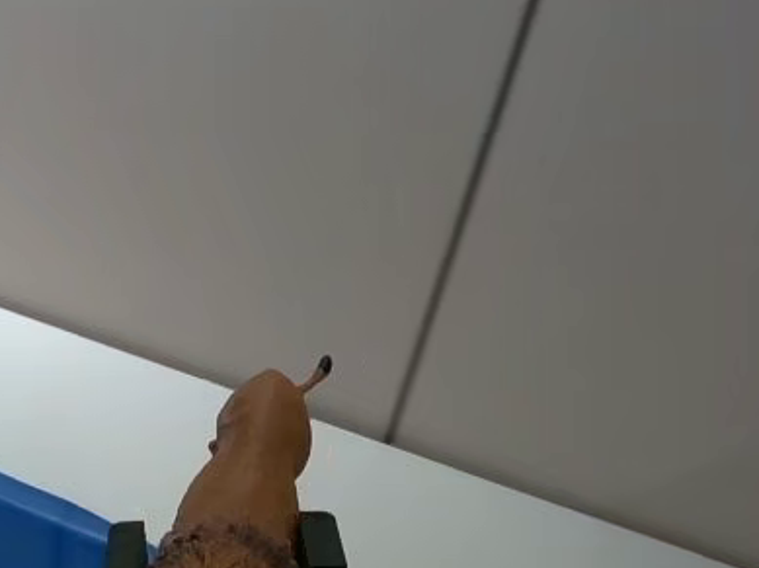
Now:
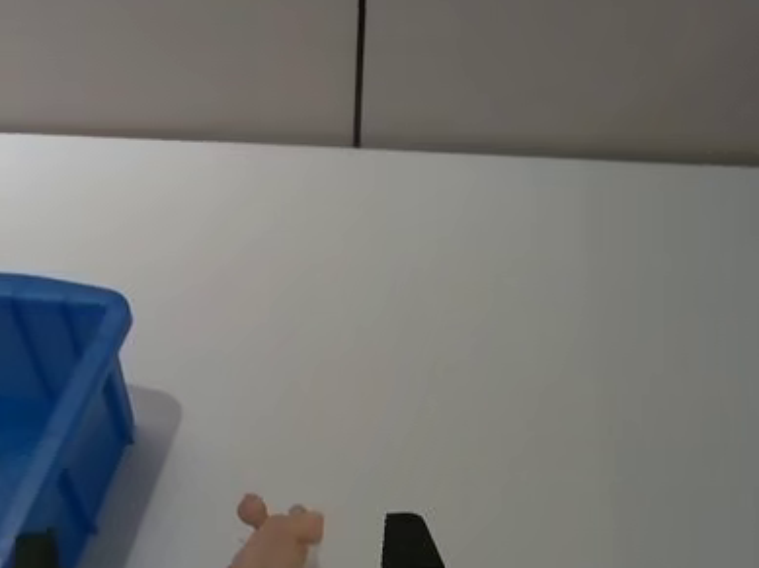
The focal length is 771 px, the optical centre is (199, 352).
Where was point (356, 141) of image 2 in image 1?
[389, 434]
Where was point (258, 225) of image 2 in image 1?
hidden
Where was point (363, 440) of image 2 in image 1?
out of view
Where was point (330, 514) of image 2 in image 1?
out of view
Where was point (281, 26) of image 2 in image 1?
[352, 323]
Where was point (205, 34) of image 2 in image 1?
[282, 308]
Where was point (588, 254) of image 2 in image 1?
out of view
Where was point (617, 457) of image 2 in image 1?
out of view
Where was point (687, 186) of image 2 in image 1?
out of view
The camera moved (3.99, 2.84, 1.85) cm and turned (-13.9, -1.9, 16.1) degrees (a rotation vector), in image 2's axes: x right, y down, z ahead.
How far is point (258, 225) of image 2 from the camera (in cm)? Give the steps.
Match in image 1: hidden, so can't triangulate
Estimated depth ≈ 44.3 cm
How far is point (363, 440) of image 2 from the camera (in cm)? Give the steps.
Match in image 1: out of view, so can't triangulate
Estimated depth ≈ 33.4 cm
